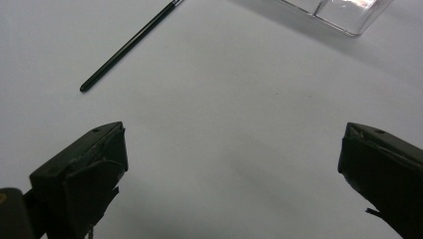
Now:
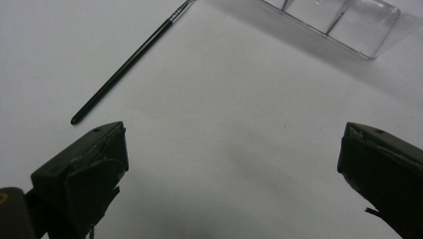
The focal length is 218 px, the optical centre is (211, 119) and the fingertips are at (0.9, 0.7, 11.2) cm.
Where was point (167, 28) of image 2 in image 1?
[169, 11]
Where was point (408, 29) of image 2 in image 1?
[386, 8]
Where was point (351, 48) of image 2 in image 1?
[338, 26]
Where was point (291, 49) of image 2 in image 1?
[282, 28]
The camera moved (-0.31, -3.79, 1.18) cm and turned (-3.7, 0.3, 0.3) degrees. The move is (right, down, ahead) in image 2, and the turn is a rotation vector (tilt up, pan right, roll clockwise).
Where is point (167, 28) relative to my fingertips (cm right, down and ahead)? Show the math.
Match in image 1: (169, 11)
Lens distortion: small
Without the rotation = (169, 11) rotated by (3.7, -0.3, -0.3) degrees = (166, -7)
Parallax in y = -7 - 28 = -35 px
Pixels from centre = -7 - 119 = -126 px
Depth = (focal length * move down - pixels from centre * move ahead) / parallax = (218 * (-3.79) - (-126) * 1.18) / (-35) = (-826.22 - (-148.68)) / (-35) = -677.54 / (-35) = 19.4 cm
Right of the camera = (x - centre x) * depth / focal length = (167 - 211) * 19.4 / 218 = -3.9 cm
Down from the camera = (y - centre y) * depth / focal length = (28 - 119) * 19.4 / 218 = -8.1 cm
Offset = (right, down, depth) - fingertips = (-3.9, -8.1, 19.4) - (0.9, 0.7, 11.2) = (-4.8, -8.8, 8.2) cm
Between the fingers? no
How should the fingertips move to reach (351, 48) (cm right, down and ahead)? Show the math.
Match in image 1: (338, 26)
Lens distortion: small
Without the rotation = (338, 26) rotated by (3.7, -0.3, -0.3) degrees = (340, 8)
Parallax in y = 8 - 48 = -40 px
Pixels from centre = 8 - 119 = -111 px
Depth = (focal length * move down - pixels from centre * move ahead) / parallax = (218 * (-3.79) - (-111) * 1.18) / (-40) = (-826.22 - (-130.98)) / (-40) = -695.24 / (-40) = 17.4 cm
Right of the camera ≈ 11.4 cm
Down from the camera ≈ -5.7 cm
Offset = (right, down, depth) - fingertips = (11.4, -5.7, 17.4) - (0.9, 0.7, 11.2) = (10.5, -6.4, 6.2) cm
Between the fingers? no
